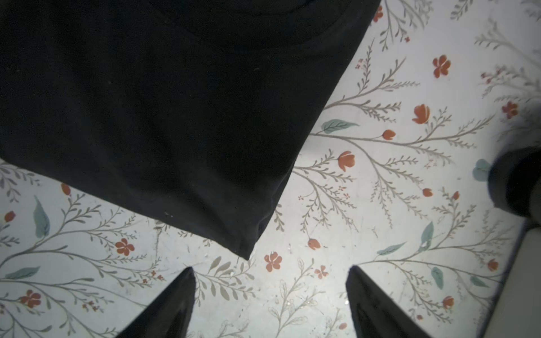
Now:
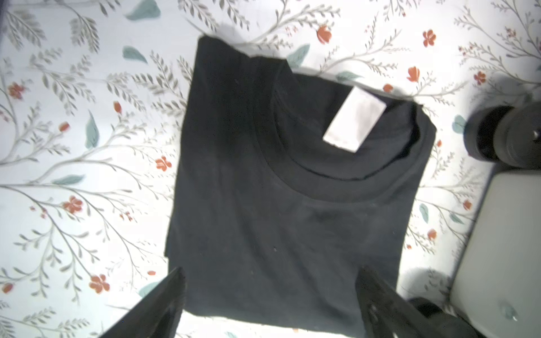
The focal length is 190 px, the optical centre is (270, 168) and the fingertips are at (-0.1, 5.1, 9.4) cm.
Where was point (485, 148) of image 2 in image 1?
[517, 201]
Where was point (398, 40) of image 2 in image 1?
[400, 73]
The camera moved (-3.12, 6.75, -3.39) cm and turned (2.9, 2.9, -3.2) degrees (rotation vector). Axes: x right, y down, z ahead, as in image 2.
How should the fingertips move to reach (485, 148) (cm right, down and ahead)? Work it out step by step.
Match in image 1: (517, 201)
Lens distortion: small
With the camera's turn undone = (517, 201) rotated by (-2.9, -2.9, 3.2) degrees = (493, 222)
Disparity in y = 222 − 148 = 74 px
Pixels from centre = 222 − 168 = 54 px
Depth = (focal length × move down − pixels from centre × move ahead) ÷ disparity = (190 × 6.75 − 54 × (-3.39)) ÷ 74 = (1282.5 − (-183.06)) ÷ 74 = 1465.56 ÷ 74 = 19.8 cm
Right of the camera = (x − centre x) × depth ÷ focal length = (485 − 270) × 19.8 ÷ 190 = 22.4 cm
Down from the camera = (y − centre y) × depth ÷ focal length = (148 − 168) × 19.8 ÷ 190 = -2.1 cm
From the fingertips = (right, down, depth) − fingertips = (22.4, -2.1, 19.8) − (-0.1, 5.1, 9.4) = (22.5, -7.2, 10.4) cm
Between the fingers? no
